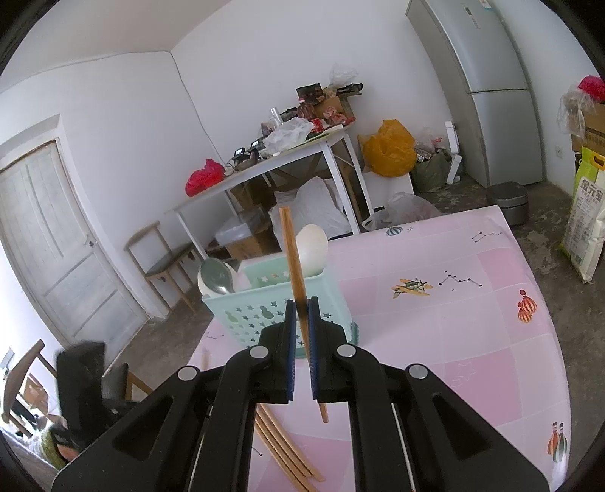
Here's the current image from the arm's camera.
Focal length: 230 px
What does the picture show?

A black gripper holds a wooden chopstick over a table with a pink and white patterned cover, where a pale green basket of utensils sits, in a room with a cluttered table and a fridge behind.

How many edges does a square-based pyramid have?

A square-based pyramid has eight edges.

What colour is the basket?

Pale mint green

depth from camera for the surface at column 193, row 94
Answer in metres. Roughly is fine.

about 2.1 metres

I want to know how far the cluttered white table at column 272, row 167 is from the chair at column 163, row 261. Answer in metres. Roughly is fine.

about 1.2 metres

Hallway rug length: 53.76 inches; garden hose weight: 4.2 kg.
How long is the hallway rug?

The hallway rug is 53.76 inches long.

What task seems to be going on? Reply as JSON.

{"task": "putting chopsticks into a utensil basket"}

Could you estimate how far the chair at column 163, row 261 is from the camera, in metres? Roughly is fine.

about 1.6 metres

